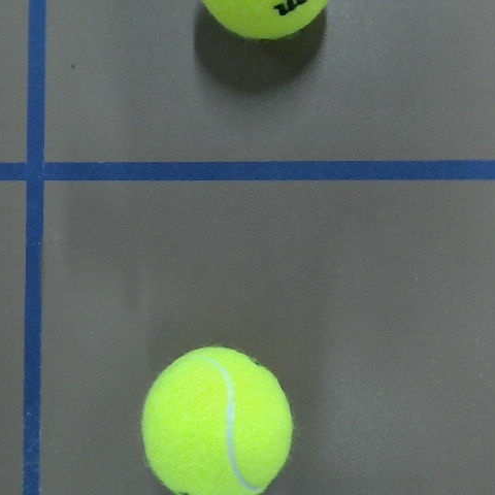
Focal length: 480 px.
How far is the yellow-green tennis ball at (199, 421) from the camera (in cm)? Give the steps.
Physical size ≈ 6.6 cm
Opposite edges: (142, 421), (291, 421)
Size in pixels = 291 - 142 = 149 px
Distance from the camera = focal length × physical size / size in pixels = 480 × 6.6 / 149 = 21.3 cm
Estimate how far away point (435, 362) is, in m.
0.249
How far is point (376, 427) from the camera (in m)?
0.253
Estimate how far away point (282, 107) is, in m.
0.252
